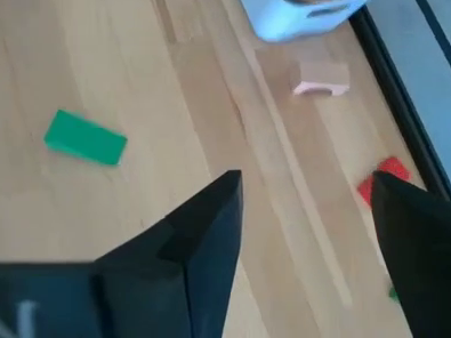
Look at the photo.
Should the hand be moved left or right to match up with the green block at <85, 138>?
Left

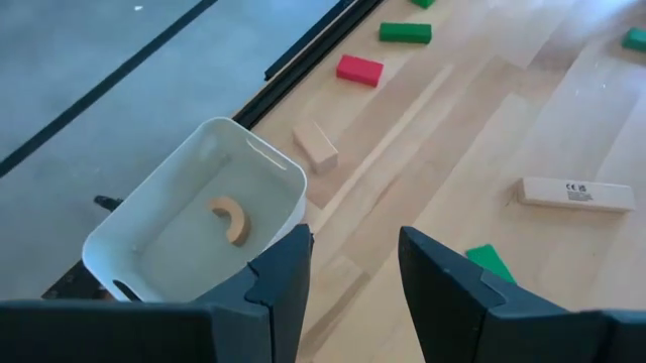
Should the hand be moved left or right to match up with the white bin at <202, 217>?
Left

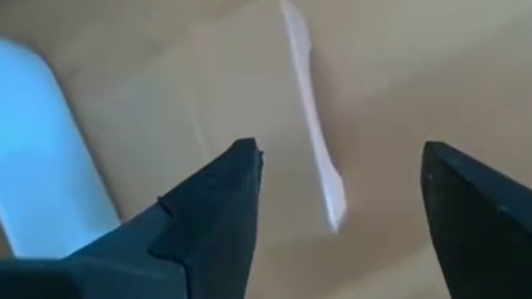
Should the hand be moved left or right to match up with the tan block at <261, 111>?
Left

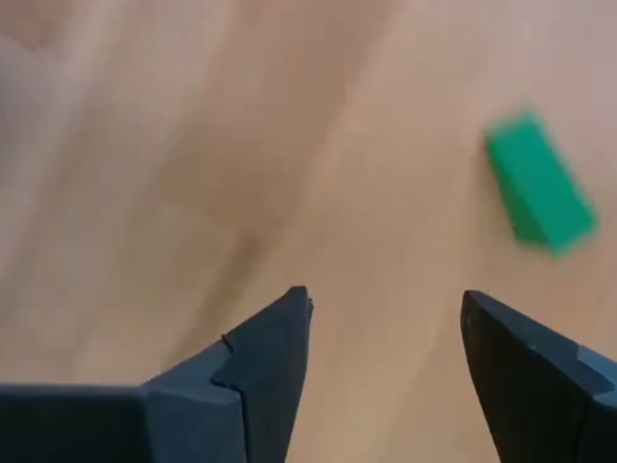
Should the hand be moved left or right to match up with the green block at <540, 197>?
Right

